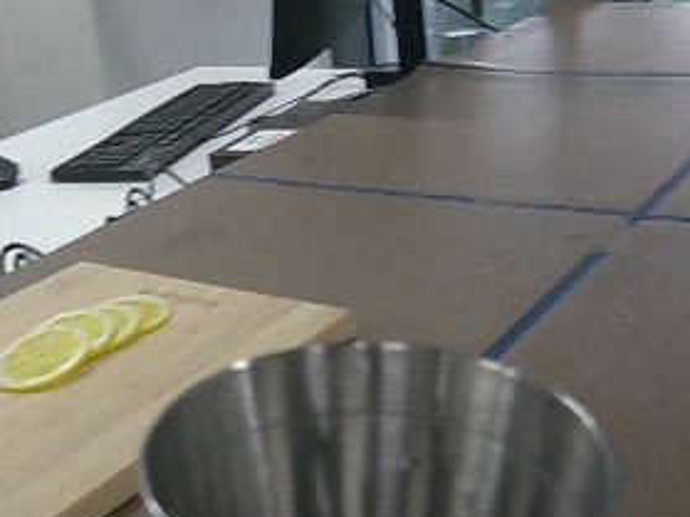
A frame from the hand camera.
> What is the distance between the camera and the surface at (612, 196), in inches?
34.3 in
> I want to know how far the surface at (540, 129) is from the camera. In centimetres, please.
106.2 cm
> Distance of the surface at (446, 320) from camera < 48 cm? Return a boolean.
False
